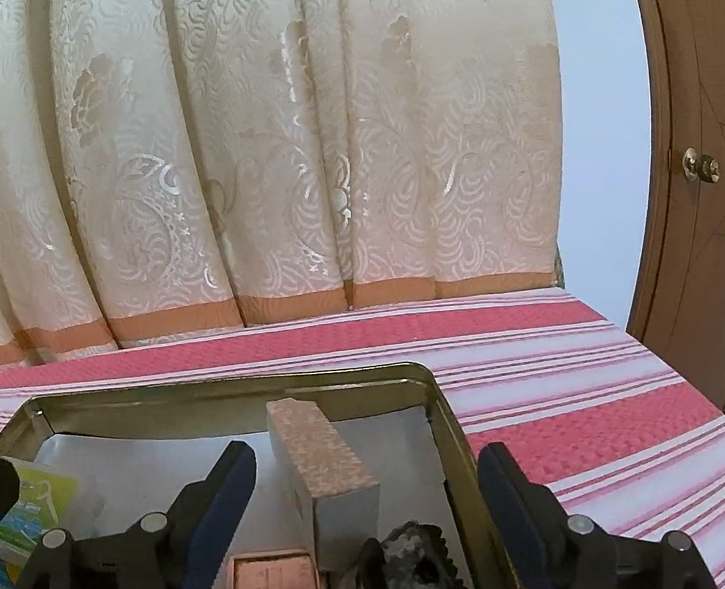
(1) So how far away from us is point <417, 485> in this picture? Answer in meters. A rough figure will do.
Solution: approx. 0.18 meters
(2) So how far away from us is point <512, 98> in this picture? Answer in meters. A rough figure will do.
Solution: approx. 0.32 meters
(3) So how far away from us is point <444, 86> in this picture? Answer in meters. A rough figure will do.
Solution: approx. 0.31 meters
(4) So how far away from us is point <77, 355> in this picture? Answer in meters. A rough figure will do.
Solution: approx. 0.34 meters
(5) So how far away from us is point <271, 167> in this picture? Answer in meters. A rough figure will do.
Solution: approx. 0.32 meters
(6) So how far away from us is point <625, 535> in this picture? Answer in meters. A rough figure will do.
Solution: approx. 0.13 meters
